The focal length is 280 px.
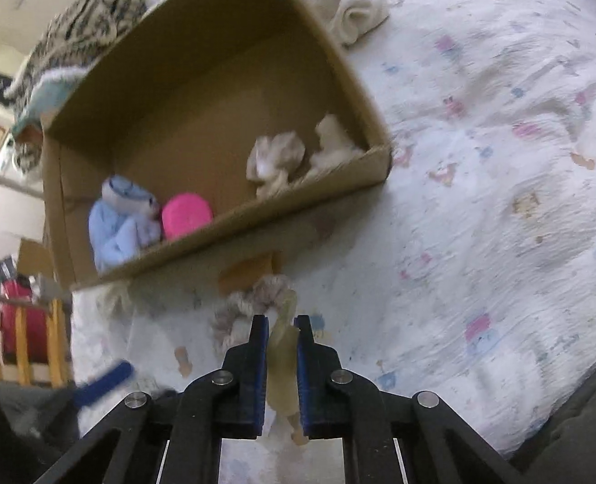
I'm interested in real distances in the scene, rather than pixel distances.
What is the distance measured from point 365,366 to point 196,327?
0.143 metres

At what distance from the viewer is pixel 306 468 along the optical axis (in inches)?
4.98

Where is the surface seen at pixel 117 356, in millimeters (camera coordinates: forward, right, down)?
(244, -202, 128)

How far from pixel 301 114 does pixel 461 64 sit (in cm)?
15.6

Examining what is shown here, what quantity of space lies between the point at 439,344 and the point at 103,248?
0.271 m

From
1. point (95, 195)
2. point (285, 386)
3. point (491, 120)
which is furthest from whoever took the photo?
point (95, 195)

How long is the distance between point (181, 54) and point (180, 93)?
0.055 m

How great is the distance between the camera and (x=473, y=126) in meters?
0.177

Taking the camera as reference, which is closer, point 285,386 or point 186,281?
point 285,386

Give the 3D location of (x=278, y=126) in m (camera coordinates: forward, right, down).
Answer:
(0.216, -0.015, -0.096)

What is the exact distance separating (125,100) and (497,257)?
344 millimetres

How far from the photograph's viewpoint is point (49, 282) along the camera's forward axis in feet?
3.683

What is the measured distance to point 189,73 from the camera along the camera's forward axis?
0.228 metres

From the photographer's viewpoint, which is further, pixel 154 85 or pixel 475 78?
pixel 154 85

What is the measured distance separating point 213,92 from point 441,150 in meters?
0.211

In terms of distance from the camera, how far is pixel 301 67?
20.8 cm

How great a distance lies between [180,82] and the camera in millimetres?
237

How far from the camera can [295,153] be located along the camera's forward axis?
200 mm

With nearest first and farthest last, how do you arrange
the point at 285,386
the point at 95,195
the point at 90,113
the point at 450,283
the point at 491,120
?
the point at 285,386
the point at 450,283
the point at 491,120
the point at 90,113
the point at 95,195

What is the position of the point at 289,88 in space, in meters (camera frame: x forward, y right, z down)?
(0.213, -0.005, -0.131)

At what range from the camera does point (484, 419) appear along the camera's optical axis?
0.105m

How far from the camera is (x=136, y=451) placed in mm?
43

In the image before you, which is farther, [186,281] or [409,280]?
[186,281]
